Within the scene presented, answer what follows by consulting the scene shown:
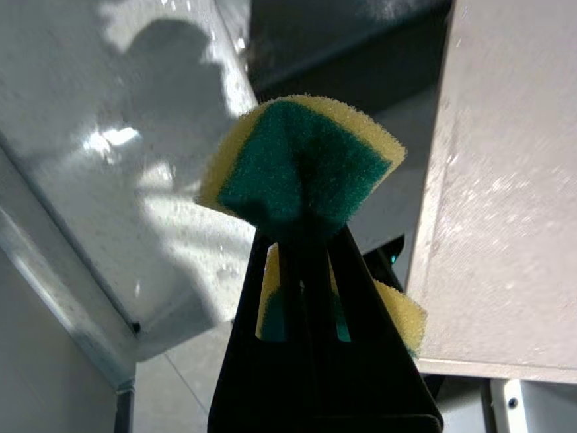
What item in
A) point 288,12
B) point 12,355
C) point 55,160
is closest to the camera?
point 12,355

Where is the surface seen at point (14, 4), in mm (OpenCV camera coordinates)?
(-154, -119, 232)

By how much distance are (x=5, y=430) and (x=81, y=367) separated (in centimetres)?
7.7

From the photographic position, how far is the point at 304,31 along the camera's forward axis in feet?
1.553

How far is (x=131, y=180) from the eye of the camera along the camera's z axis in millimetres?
283

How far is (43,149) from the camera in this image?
0.261 meters

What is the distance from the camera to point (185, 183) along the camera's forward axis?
29.3 centimetres

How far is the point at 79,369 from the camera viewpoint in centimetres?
25.5

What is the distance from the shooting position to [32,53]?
0.796 ft

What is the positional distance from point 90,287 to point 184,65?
0.532 ft

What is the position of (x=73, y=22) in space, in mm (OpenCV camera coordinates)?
(-125, -113, 244)

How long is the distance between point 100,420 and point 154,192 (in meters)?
0.148

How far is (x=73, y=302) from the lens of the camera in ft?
0.852

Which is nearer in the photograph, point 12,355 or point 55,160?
point 12,355

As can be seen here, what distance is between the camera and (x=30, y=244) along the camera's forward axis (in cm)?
24.1

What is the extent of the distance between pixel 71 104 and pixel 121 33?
53mm

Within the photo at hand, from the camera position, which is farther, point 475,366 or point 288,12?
point 288,12
